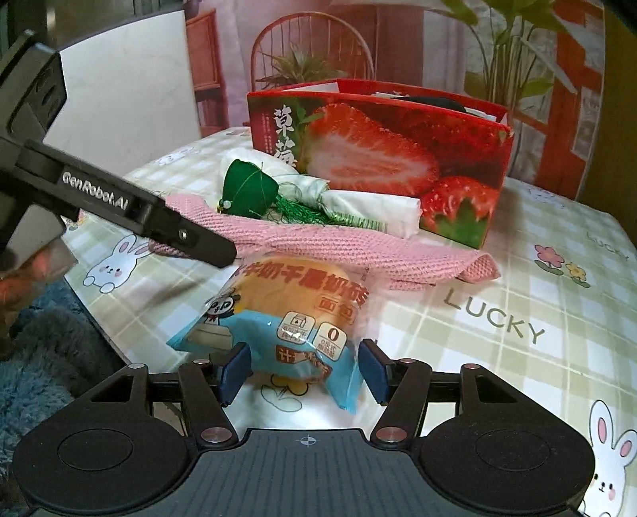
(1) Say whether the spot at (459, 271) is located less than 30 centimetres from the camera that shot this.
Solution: Yep.
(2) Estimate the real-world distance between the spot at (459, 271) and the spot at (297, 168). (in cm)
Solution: Roughly 22.8 centimetres.
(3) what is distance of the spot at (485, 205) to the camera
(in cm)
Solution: Roughly 23.1 centimetres.
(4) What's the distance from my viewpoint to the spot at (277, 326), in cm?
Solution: Roughly 12.8 centimetres.
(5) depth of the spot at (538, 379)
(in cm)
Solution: Roughly 15.2 centimetres.
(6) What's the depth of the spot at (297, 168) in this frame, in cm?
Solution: Roughly 34.4 centimetres.
